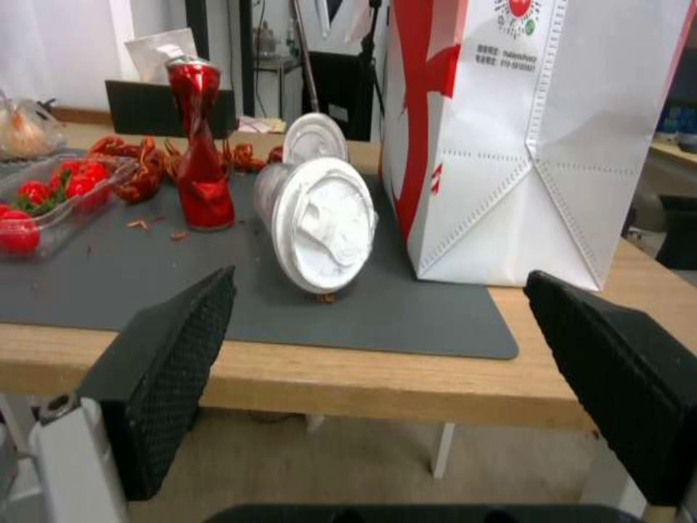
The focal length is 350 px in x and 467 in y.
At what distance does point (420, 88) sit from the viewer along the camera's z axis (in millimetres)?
335

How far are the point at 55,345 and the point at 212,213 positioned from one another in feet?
0.586

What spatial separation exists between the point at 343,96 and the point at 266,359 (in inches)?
100.40

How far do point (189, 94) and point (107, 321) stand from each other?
17.4 cm

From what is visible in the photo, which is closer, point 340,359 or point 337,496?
point 340,359

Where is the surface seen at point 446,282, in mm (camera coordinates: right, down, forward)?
(95, 15, 346)

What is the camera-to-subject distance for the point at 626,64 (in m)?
0.288

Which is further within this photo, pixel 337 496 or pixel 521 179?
pixel 337 496

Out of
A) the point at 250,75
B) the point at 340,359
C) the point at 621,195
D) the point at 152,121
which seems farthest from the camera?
the point at 250,75

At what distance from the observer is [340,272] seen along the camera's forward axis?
29.7 cm

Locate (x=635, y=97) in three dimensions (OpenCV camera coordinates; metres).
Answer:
(0.244, -0.105, 0.295)

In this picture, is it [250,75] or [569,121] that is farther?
[250,75]

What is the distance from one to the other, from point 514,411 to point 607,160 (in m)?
0.203

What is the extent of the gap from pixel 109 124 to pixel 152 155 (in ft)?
1.299

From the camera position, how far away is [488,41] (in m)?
0.280

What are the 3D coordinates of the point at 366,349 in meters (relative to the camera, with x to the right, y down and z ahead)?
(0.012, 0.049, 0.262)

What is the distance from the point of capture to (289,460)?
3.556 ft

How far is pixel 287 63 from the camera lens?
78.71 inches

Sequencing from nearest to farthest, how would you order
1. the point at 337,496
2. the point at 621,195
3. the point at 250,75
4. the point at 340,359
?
the point at 340,359, the point at 621,195, the point at 337,496, the point at 250,75

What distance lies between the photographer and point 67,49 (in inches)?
29.00

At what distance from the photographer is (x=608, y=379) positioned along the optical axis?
0.280 feet

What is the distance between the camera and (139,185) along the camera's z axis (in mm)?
438

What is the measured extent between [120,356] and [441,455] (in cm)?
114.6
